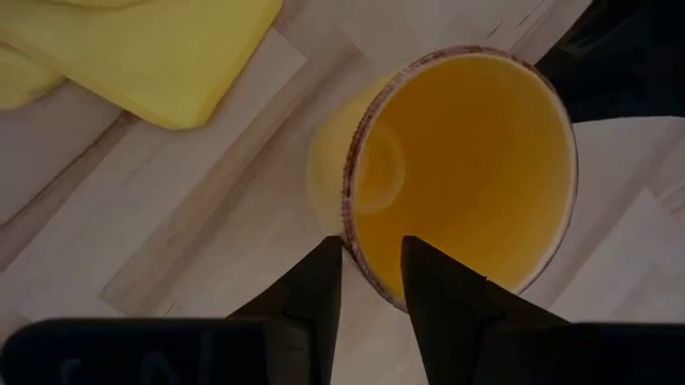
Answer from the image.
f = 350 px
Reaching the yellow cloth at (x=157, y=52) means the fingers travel 0.103 meters to the left, 0.064 meters up and 0.087 meters forward.
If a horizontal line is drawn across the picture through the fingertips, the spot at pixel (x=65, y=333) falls below it.
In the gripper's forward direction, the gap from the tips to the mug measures 0.060 meters.
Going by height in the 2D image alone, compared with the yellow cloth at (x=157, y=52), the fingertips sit lower.
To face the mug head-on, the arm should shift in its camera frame up.
